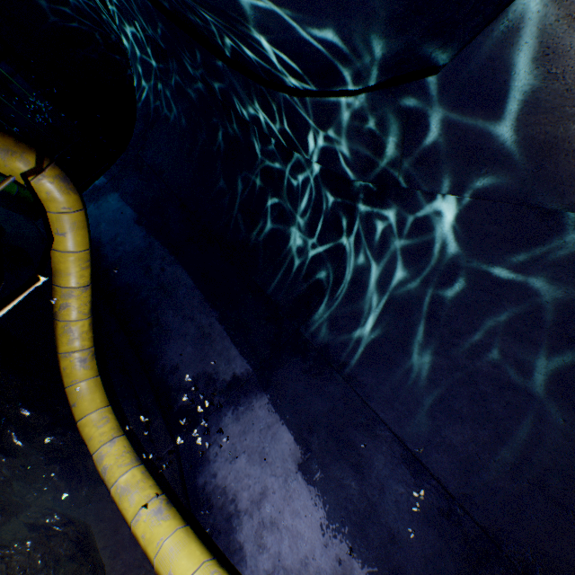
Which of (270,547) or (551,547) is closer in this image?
(551,547)

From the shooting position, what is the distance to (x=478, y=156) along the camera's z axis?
177 cm

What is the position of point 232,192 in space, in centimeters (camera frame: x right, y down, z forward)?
(-108, -184, 559)

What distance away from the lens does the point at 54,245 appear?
3.38 m

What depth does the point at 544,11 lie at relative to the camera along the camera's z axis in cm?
112

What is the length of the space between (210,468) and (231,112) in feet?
17.6

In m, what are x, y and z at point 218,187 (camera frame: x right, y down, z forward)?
(-1.38, -2.01, 5.78)

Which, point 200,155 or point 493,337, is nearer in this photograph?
point 493,337

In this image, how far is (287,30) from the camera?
2143 millimetres

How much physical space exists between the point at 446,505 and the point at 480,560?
0.34 m

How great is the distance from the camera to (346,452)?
3.06 meters

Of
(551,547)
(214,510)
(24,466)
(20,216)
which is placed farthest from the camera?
(20,216)

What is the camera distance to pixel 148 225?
20.6ft

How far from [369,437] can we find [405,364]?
85cm

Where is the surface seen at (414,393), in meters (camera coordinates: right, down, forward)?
(1.27, 1.05, 2.86)

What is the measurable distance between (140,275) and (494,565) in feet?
21.2

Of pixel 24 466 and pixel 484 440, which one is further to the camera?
pixel 24 466

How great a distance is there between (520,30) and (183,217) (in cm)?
591

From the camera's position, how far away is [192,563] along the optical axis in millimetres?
2641

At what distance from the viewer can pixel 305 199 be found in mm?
4234

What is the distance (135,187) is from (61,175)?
371 centimetres

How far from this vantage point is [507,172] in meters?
1.70

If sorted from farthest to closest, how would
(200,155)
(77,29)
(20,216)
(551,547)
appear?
(77,29), (20,216), (200,155), (551,547)
